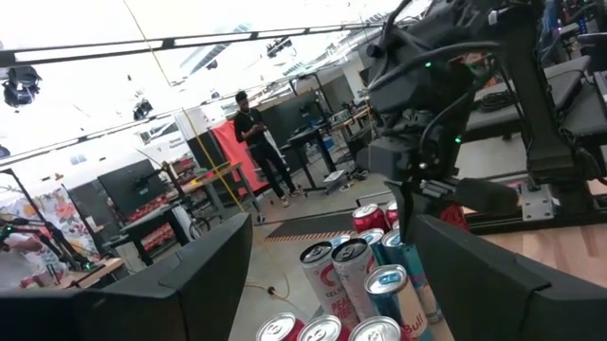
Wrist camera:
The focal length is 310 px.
Right now, the blue can at column 401, row 254 is 0.346 m from the gripper tips.
Only counting the approach direction, the silver blue-tab can at column 389, row 287 is forward of the fingertip plane by 0.184 m.
Centering the tool tip on the silver blue-tab can at column 389, row 287 calls for a sideways translation of 0.083 m to the right.
